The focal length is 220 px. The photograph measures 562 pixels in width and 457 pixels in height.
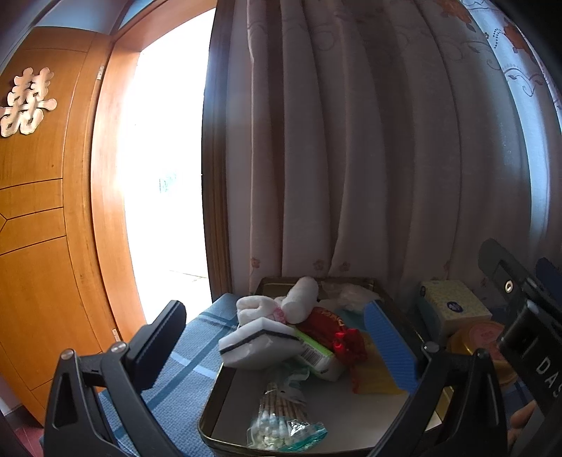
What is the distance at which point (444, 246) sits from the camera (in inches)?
11.31

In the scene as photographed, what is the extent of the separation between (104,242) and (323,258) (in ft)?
3.458

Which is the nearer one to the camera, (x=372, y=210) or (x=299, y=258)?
(x=372, y=210)

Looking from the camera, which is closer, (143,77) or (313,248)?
(313,248)

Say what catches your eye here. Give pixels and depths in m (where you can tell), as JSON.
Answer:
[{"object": "wooden door", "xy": [42, 211]}, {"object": "rolled white towel", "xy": [302, 299], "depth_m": 0.244}, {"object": "green-and-white pack", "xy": [316, 355], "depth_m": 0.185}, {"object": "metal tray", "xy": [211, 404], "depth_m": 0.136}, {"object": "red pouch", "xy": [334, 330]}]

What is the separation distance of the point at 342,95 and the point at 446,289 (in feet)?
1.191

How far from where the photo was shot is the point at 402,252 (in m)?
0.316

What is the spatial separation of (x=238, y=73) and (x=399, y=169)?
0.369 m

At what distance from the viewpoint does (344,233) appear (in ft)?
1.039

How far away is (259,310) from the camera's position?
22.6 centimetres

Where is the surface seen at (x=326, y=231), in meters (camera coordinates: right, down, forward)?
(0.079, -0.014, 0.328)

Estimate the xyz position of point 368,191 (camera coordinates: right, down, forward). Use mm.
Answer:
(137, -71, 288)

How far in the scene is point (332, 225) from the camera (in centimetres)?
32.9

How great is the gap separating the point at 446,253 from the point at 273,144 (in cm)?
35.4

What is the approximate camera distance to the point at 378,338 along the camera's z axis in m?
0.084

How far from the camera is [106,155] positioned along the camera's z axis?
76.9cm

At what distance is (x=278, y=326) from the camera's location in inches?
7.44

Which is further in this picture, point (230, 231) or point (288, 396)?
point (230, 231)
